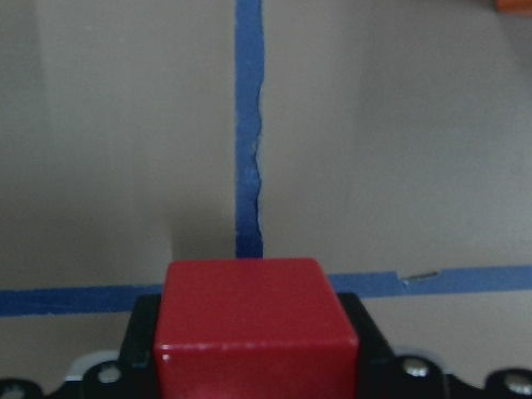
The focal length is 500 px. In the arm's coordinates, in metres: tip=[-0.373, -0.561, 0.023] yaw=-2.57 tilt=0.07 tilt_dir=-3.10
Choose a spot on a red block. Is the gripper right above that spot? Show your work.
Red block: at (252, 329)
Where the gripper would land: (244, 320)
Gap right in the image ≈ -0.002 m
Gap up in the image ≈ 0.015 m
Image right, in the arm's axes = (cos(yaw), sin(yaw)) = (cos(-2.57), sin(-2.57)) = (-0.841, -0.541)
Image up, in the arm's axes = (-sin(yaw), cos(yaw)) = (0.541, -0.841)
Move = gap right · image right + gap up · image up = -0.002 · (-0.841, -0.541) + 0.015 · (0.541, -0.841) = (0.010, -0.012) m
Goal = tip + move = (-0.373, -0.561) + (0.010, -0.012) = (-0.363, -0.573) m
Distance to move = √(0.010² + (-0.012)²) = 0.016 m
Lined up (within 0.02 m)? 0.016 < 0.02, so yes
